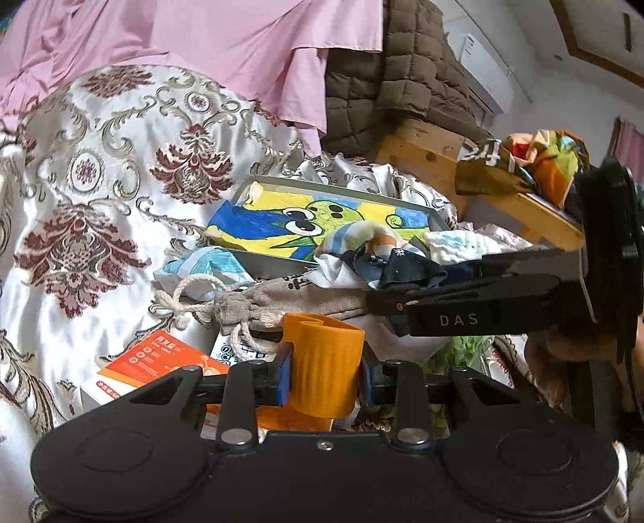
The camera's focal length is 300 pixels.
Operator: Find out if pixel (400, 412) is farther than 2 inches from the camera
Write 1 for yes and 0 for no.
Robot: 1
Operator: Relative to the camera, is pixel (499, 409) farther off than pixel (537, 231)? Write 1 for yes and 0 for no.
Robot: 0
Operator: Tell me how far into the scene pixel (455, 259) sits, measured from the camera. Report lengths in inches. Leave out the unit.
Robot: 13.7
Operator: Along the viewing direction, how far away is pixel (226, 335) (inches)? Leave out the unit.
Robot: 8.3
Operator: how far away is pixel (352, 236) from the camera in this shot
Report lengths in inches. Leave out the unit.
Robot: 13.5
